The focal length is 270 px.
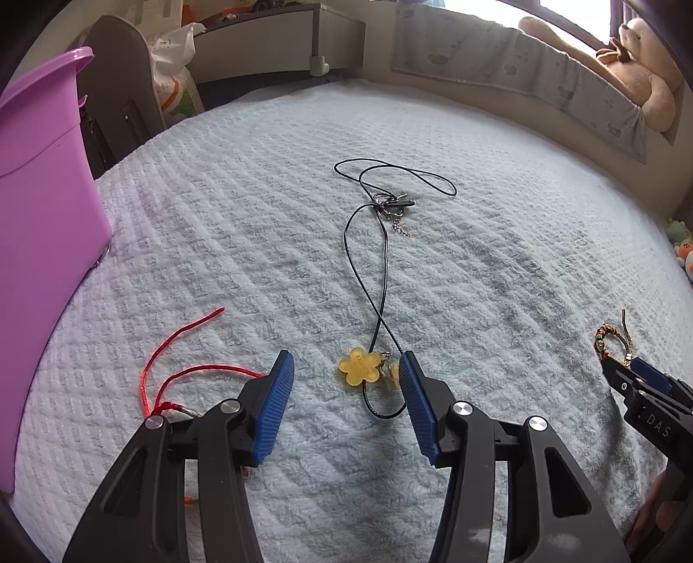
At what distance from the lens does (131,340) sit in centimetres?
12.1

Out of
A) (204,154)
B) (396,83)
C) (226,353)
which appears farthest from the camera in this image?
(396,83)

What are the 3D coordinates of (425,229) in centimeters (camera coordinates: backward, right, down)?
(-19.8, 6.1, -4.7)

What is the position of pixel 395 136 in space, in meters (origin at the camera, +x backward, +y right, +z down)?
(-0.339, 0.071, -0.225)

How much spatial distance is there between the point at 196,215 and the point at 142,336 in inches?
4.51

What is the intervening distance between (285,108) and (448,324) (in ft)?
1.635

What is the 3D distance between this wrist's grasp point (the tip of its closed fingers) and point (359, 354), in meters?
0.007

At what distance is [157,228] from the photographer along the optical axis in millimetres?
184

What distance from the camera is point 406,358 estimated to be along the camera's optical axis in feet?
0.358

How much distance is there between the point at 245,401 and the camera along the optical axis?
0.079 m

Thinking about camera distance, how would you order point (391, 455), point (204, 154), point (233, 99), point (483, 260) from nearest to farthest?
point (391, 455) < point (483, 260) < point (204, 154) < point (233, 99)

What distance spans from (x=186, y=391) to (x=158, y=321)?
0.051 meters

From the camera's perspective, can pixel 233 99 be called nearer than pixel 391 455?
No

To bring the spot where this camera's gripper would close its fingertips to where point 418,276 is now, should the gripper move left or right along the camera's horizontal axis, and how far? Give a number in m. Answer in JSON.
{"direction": "right", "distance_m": 0.046}

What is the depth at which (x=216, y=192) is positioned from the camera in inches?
8.51

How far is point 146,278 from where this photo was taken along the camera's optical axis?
0.151 m

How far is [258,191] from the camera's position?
0.218 meters

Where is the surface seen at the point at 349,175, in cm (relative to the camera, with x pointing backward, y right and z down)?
(-24.3, 0.2, -11.1)

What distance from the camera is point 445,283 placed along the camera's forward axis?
16.5 cm

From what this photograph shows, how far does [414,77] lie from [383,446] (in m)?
1.069

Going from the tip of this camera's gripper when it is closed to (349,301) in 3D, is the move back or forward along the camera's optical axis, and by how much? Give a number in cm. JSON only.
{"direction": "forward", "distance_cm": 2.1}

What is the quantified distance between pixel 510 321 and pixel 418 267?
7.3 centimetres

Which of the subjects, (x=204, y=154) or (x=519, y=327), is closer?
(x=519, y=327)

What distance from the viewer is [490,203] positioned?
23.3 cm

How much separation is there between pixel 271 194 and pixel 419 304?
6.11 inches

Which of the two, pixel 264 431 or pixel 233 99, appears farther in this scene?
pixel 233 99

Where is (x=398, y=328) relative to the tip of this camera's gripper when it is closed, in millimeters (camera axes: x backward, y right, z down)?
(-12, 28, -14)
